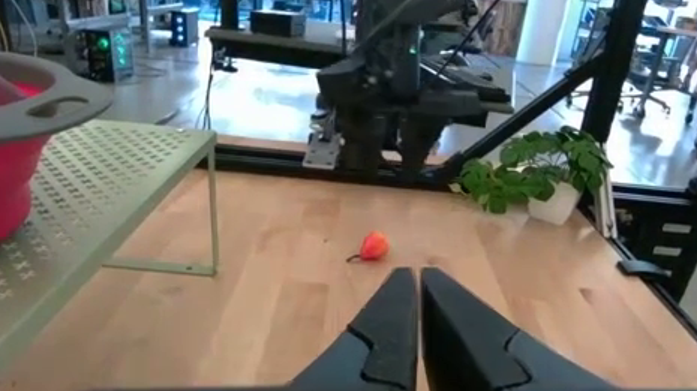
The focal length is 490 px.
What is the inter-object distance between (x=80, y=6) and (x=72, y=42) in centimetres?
42.3

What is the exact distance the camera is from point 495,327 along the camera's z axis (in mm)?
74

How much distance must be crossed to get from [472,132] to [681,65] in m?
4.428

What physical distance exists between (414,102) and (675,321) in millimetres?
363

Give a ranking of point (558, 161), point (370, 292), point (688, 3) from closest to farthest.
point (370, 292)
point (558, 161)
point (688, 3)

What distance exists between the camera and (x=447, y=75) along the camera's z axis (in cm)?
119.2

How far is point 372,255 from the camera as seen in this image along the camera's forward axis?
0.562m

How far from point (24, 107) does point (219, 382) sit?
256mm

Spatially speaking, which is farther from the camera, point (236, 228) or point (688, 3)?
point (688, 3)

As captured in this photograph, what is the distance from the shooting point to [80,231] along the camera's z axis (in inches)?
10.76

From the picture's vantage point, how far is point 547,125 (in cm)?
75.2

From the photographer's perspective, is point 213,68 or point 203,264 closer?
point 203,264

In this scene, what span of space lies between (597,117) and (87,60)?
4.540 metres

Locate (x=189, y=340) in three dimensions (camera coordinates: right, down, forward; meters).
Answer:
(-0.136, 0.125, 0.421)

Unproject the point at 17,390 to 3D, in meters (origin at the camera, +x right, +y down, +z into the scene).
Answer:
(-0.241, 0.142, 0.360)

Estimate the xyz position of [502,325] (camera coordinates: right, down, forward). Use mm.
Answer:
(24, 20, 75)

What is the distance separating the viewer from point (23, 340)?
20.5cm

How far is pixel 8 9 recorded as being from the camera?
3.824 m

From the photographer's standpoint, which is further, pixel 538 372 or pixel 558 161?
pixel 558 161

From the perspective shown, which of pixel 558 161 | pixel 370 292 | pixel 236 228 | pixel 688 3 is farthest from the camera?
pixel 688 3

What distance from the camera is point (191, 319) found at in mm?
446

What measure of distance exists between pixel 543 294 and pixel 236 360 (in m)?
0.334

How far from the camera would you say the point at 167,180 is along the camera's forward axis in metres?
0.352
